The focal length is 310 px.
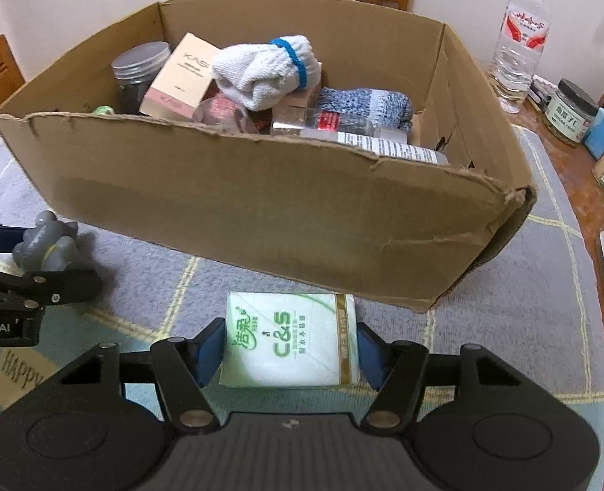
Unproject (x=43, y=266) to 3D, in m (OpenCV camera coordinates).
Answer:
(-0.152, 0.011, 0.140)

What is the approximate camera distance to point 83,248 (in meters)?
0.189

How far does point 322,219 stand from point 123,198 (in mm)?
112

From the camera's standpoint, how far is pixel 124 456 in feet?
0.128

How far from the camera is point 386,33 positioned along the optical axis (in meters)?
0.231

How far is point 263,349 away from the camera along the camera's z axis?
0.417ft

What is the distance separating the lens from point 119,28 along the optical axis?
0.204 m

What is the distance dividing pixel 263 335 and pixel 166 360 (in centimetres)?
5.5

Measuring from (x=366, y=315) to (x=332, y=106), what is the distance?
0.160 meters

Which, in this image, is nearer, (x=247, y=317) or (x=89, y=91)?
(x=247, y=317)

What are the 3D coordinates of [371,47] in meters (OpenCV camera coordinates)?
(0.065, -0.184, 0.247)

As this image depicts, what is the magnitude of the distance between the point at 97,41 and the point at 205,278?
229 mm

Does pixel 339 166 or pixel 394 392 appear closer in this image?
pixel 394 392

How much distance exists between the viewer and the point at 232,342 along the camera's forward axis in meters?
0.127

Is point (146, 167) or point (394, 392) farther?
point (146, 167)

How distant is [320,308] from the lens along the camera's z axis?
5.44 inches

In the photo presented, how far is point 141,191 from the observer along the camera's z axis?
14.5 centimetres
